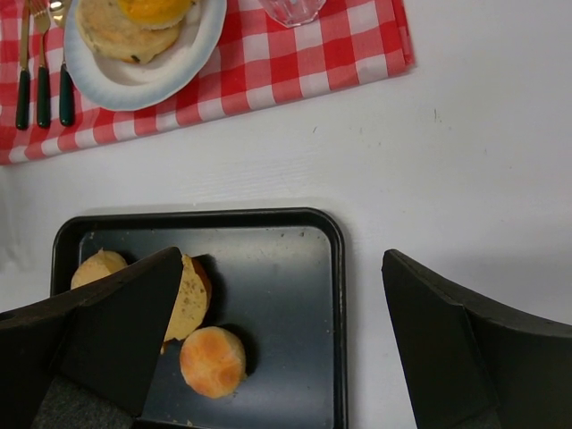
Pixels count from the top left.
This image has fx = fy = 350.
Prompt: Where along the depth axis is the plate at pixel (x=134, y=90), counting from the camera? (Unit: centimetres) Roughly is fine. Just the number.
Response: 38

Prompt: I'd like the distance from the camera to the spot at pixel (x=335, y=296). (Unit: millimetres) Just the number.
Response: 330

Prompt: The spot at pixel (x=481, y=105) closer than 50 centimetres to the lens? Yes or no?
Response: Yes

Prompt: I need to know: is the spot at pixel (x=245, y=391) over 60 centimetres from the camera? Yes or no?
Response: No

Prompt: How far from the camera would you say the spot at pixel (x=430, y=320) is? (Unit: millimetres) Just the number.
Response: 95

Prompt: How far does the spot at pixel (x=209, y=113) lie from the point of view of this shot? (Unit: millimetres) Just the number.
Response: 378

